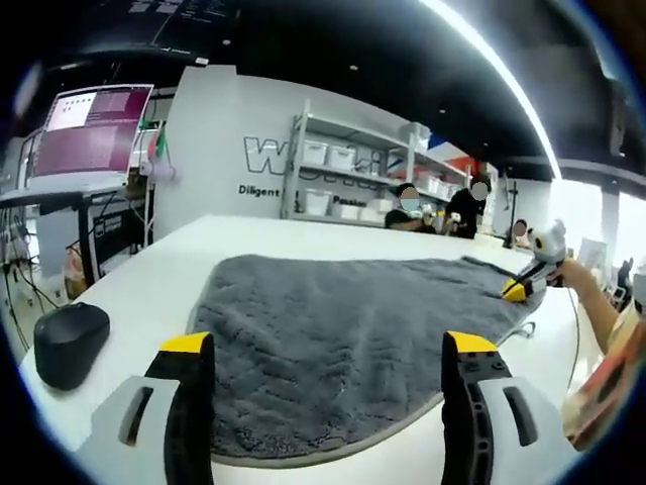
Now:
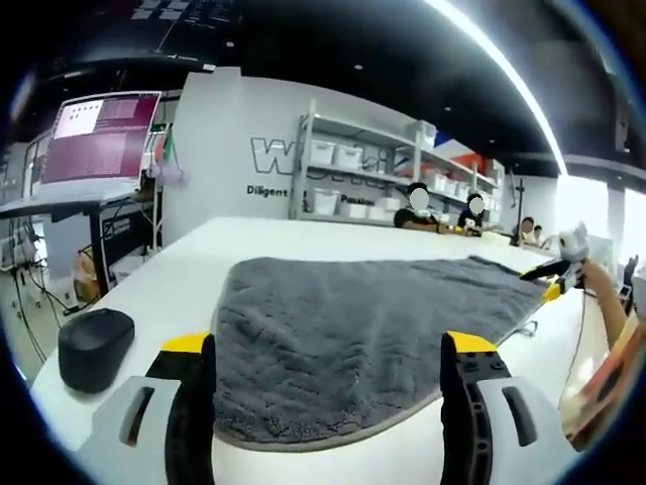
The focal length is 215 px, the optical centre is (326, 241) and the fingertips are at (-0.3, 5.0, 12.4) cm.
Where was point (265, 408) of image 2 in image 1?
[237, 418]
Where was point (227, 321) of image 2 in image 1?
[205, 320]
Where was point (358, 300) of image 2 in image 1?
[347, 300]
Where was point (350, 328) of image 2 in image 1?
[338, 330]
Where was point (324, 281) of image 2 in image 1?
[311, 279]
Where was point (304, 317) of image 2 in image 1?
[288, 317]
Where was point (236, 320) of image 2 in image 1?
[214, 320]
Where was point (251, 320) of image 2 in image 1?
[229, 320]
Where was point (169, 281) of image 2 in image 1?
[151, 277]
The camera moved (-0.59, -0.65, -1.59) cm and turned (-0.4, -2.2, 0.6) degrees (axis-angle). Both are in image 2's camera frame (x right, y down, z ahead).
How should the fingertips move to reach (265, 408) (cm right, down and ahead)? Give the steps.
In image 1: (237, 418)
Lens distortion: too large to triangulate
Estimated depth ≈ 9.2 cm
Right of the camera ≈ -3.5 cm
Down from the camera ≈ 9.6 cm
From the fingertips = (right, down, depth) - fingertips = (-3.5, 9.6, 9.2) - (-0.3, 5.0, 12.4) = (-3.2, 4.6, -3.2) cm
Between the fingers? no
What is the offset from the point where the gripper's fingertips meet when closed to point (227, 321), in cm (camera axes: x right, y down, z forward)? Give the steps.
In image 1: (205, 320)
Lens distortion: too large to triangulate
Estimated depth ≈ 16.9 cm
Right of the camera ≈ -8.9 cm
Down from the camera ≈ 7.2 cm
From the fingertips = (right, down, depth) - fingertips = (-8.9, 7.2, 16.9) - (-0.3, 5.0, 12.4) = (-8.6, 2.2, 4.5) cm
Between the fingers? no
